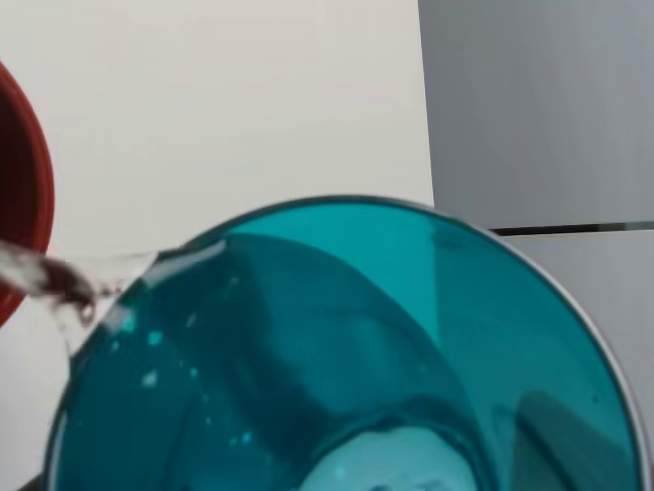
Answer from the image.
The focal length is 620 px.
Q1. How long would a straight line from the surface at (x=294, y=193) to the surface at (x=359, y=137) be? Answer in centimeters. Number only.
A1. 5.7

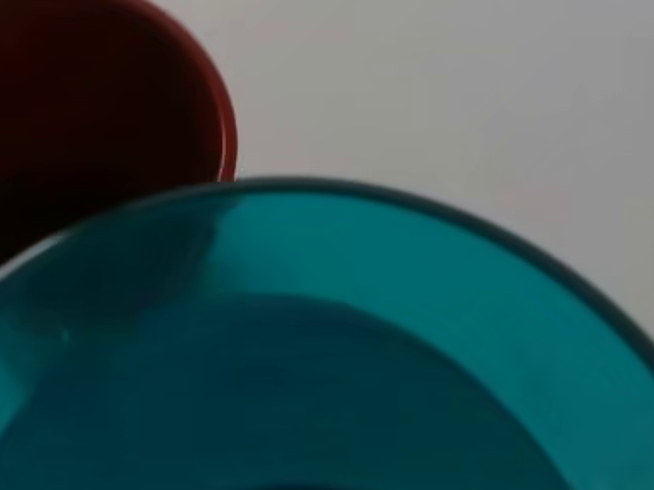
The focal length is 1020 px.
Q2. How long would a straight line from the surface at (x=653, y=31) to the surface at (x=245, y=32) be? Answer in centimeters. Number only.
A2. 14.6

